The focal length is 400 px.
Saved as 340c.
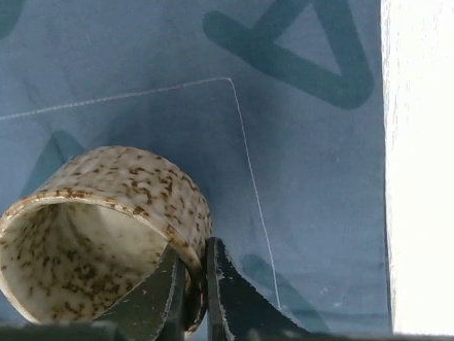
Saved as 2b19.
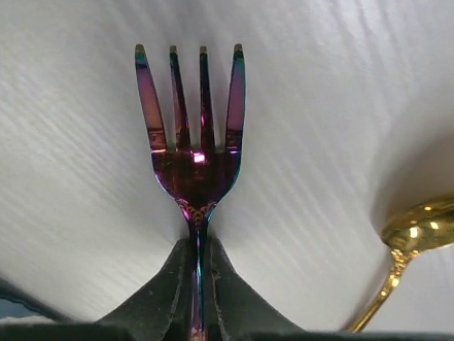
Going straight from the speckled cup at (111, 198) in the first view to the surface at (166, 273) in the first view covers 3 cm.
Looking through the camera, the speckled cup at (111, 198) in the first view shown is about 11 cm away.
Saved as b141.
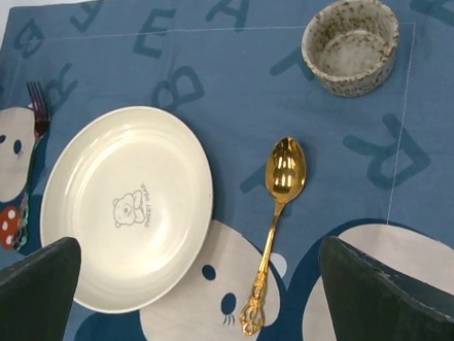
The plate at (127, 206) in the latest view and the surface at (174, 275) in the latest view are 9 cm apart.
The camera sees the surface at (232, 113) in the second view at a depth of 11 cm.
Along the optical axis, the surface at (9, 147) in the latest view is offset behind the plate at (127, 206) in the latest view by 10 cm.
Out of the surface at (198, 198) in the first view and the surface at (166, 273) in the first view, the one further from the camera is the surface at (198, 198) in the first view.
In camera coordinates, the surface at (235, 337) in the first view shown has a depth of 6 cm.
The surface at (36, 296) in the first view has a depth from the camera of 14 cm.
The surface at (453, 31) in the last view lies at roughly 33 cm from the camera.
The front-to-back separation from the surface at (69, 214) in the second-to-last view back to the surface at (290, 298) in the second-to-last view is 4 cm.
